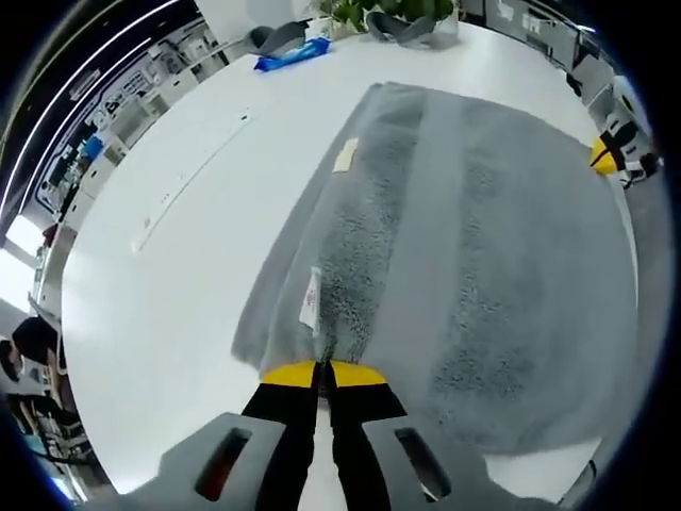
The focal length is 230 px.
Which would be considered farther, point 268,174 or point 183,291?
point 268,174

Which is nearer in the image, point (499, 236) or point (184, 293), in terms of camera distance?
point (499, 236)

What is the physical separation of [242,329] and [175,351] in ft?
0.257

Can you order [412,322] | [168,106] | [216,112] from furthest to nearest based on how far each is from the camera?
[168,106]
[216,112]
[412,322]

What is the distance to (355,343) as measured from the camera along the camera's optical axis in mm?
114

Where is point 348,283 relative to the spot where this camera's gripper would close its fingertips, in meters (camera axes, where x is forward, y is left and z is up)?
(0.004, -0.011, 0.036)

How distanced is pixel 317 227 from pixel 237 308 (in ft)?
0.263

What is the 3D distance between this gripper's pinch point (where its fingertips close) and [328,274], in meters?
0.043

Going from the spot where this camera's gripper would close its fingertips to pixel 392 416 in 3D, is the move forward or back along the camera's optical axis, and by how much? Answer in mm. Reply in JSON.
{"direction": "back", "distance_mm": 64}

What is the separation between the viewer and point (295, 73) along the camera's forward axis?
1.012 feet

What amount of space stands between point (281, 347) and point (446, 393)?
9.6cm

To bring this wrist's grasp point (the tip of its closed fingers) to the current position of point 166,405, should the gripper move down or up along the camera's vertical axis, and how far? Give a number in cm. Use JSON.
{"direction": "down", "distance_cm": 8.0}

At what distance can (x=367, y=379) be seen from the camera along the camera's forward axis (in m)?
0.084

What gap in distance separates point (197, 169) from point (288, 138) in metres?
0.131

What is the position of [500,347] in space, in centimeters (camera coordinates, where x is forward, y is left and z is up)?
(9.2, -9.3, -4.9)

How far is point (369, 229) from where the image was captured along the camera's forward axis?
5.45 inches

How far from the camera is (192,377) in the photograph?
134mm

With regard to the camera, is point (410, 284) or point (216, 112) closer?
point (410, 284)

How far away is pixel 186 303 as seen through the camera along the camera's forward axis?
0.160 metres

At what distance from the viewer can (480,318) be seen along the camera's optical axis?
102mm

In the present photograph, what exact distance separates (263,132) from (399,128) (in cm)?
15.9

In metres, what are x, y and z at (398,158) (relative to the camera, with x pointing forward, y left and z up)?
(0.157, -0.050, 0.078)

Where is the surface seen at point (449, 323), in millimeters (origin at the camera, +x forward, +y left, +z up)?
(106, -62, -34)

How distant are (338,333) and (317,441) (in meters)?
0.071

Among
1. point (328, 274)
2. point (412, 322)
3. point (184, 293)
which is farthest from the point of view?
point (184, 293)

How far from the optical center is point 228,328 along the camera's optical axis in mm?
144

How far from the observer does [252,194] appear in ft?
0.620
